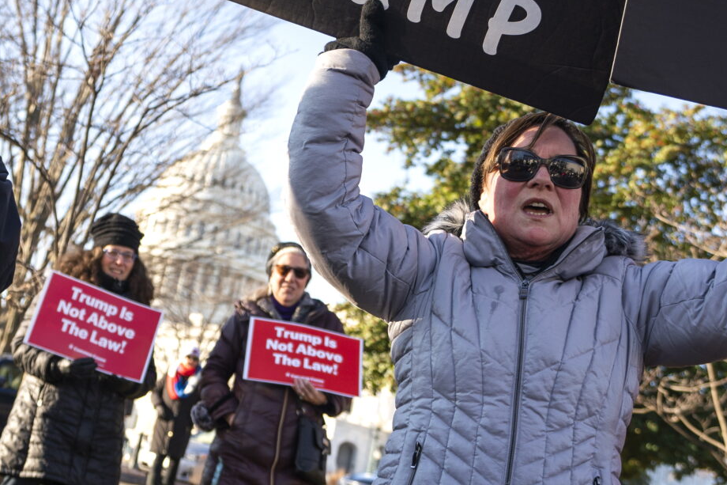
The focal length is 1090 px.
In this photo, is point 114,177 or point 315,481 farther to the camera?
point 114,177

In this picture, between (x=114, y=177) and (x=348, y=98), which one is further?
(x=114, y=177)

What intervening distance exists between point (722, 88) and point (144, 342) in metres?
3.93

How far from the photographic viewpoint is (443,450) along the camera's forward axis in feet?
7.33

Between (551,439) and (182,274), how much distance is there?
18.9m

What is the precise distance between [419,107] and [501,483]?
18054 millimetres

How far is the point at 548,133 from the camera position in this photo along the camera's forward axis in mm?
2522

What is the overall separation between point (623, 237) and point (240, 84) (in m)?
12.5

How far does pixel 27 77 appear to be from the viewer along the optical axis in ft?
42.6

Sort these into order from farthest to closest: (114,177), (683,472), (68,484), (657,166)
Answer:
(683,472), (657,166), (114,177), (68,484)

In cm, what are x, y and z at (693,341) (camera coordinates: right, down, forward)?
(70, 21, 237)

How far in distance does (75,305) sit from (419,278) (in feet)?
11.7

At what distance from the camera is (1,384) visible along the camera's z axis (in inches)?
699

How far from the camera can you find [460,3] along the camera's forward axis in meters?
2.56

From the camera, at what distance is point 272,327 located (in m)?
5.70

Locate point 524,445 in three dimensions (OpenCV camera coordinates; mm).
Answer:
(320, 403, 2209)

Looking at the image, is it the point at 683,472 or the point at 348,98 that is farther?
the point at 683,472

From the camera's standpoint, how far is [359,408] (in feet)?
249

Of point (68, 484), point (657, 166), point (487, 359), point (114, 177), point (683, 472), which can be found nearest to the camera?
point (487, 359)

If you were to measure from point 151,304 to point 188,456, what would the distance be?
2231 centimetres

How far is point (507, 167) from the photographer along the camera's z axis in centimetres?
249

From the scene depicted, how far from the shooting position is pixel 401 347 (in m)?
2.49

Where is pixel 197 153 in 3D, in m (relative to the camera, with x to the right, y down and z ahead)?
(-2.34, -1.26, 15.16)
